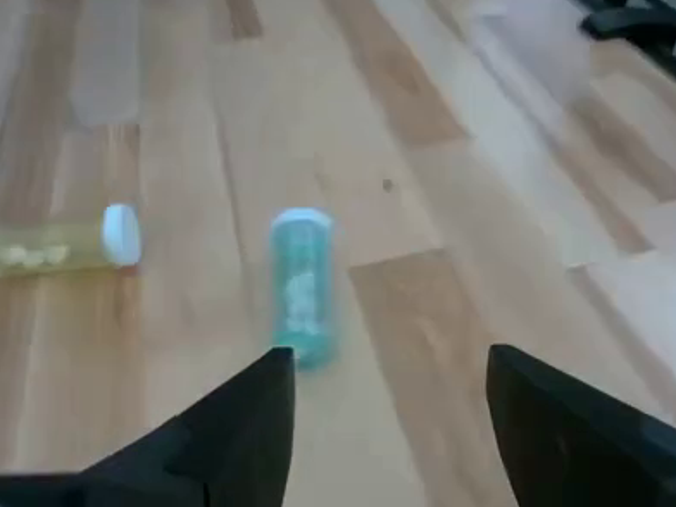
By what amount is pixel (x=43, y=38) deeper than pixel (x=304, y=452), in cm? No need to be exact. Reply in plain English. Roughly 22 centimeters farther from the camera.
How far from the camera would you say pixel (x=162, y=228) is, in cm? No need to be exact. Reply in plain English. Depth: 26 centimeters.
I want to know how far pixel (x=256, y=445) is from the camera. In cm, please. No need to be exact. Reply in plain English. About 8 centimeters from the camera.
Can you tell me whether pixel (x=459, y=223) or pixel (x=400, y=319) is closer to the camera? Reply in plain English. Should be pixel (x=400, y=319).
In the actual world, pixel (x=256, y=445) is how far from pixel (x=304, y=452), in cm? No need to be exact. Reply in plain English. That's roughly 12 centimeters.
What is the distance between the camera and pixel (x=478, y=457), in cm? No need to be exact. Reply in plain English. Somewhere near 18 centimeters.
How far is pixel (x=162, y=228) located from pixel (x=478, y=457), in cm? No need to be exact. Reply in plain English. That's roughly 17 centimeters.
